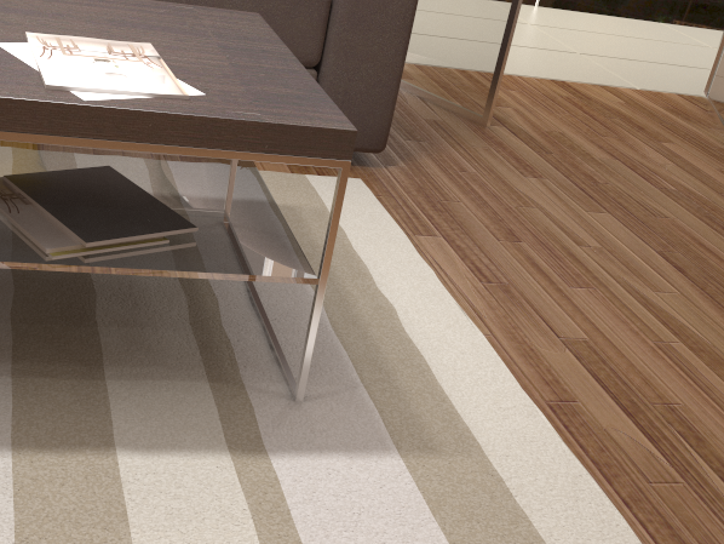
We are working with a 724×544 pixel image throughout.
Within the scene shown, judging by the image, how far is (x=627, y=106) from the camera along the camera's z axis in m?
4.99

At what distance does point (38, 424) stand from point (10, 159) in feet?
2.16

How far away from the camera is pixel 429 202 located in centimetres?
329

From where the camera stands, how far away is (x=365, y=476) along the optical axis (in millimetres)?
1893

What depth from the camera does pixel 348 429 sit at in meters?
2.02

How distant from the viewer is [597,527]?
1889 mm

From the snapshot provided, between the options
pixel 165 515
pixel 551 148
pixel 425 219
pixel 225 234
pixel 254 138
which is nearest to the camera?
pixel 165 515

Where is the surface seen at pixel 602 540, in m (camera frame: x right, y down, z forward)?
(0.41, 0.46, 1.85)

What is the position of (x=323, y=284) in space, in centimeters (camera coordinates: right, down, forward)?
(-7, 2, 197)

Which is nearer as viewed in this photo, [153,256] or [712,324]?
[153,256]

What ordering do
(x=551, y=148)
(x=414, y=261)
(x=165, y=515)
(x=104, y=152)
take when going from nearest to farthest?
(x=165, y=515) → (x=104, y=152) → (x=414, y=261) → (x=551, y=148)

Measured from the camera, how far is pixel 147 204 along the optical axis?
2089mm

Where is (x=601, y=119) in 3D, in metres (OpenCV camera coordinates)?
(1.01, -0.64, 4.67)

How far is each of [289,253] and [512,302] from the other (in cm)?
86

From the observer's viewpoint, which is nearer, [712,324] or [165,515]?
[165,515]

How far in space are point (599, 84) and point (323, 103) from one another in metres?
3.59

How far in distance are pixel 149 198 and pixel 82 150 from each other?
32 cm

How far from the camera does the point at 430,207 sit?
3256 mm

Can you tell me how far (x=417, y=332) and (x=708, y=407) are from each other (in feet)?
2.17

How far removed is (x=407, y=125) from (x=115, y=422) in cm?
237

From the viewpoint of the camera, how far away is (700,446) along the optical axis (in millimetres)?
2249

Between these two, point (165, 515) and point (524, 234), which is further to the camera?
point (524, 234)

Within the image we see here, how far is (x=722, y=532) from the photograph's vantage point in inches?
77.7
